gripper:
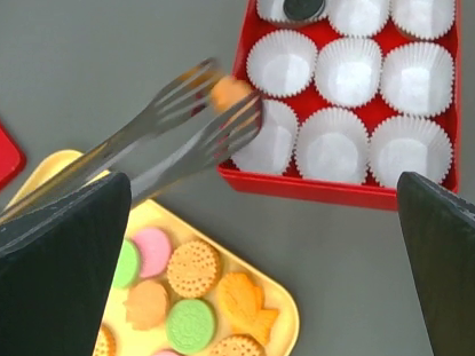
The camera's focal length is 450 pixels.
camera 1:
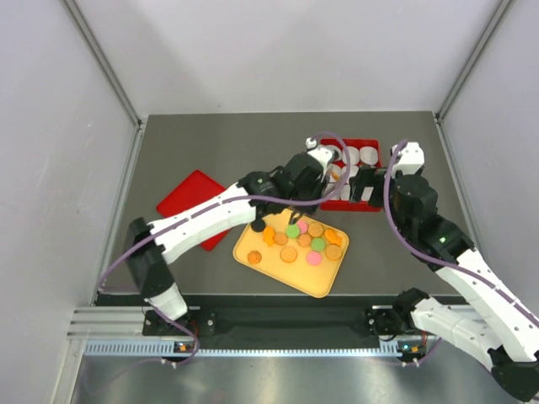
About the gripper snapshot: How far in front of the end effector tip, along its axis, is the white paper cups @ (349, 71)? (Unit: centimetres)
25.1
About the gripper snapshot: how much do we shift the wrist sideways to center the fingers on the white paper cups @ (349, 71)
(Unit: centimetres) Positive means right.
+8.2
